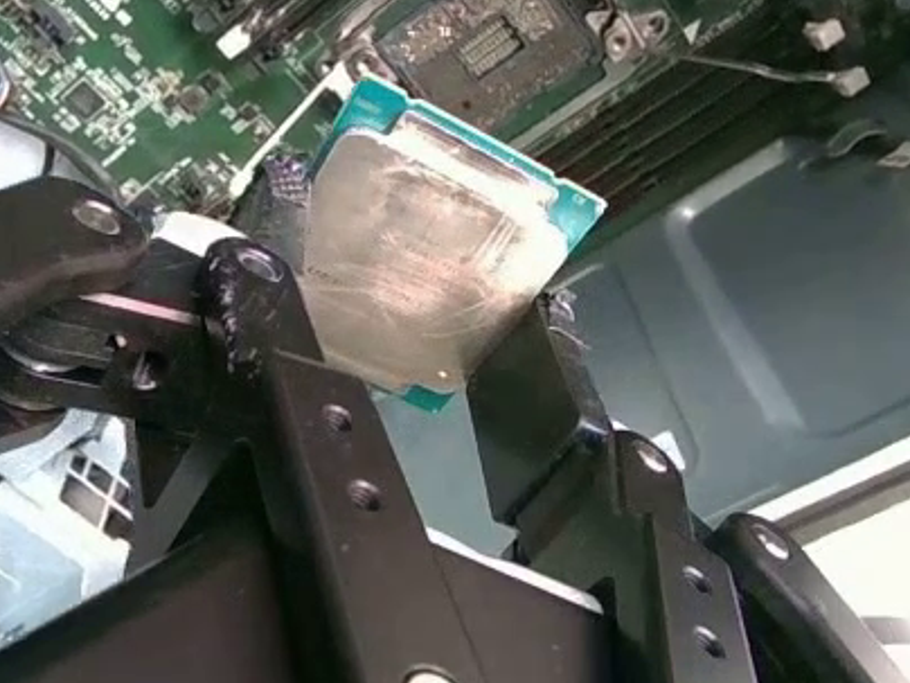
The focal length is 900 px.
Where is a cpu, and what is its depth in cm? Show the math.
Pixel: (420, 255)
Endpoints: (309, 192), (522, 311)
Span in the image = √((522 − 309)² + (311 − 192)²) = 244 px
Real span ≈ 4.1 cm
Depth = focal length × real span / span in the image = 900 × 4.1 / 244 = 15.1 cm
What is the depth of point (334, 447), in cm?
8.4
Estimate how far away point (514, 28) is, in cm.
29.1
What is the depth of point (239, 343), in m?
0.097
